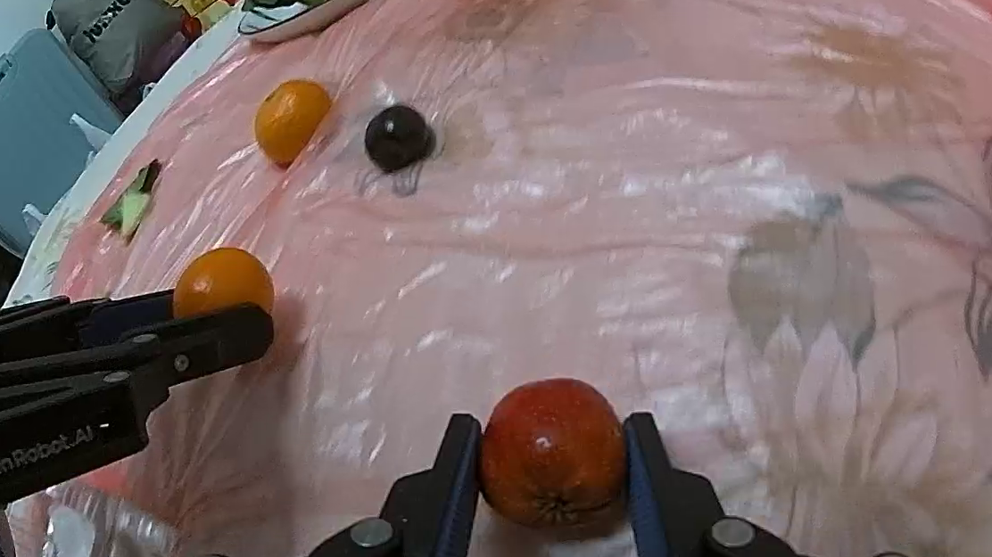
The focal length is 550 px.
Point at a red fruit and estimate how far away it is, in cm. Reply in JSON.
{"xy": [553, 446], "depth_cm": 10.1}
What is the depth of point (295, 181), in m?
0.246
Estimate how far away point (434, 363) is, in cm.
16.6
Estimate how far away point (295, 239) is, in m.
0.222
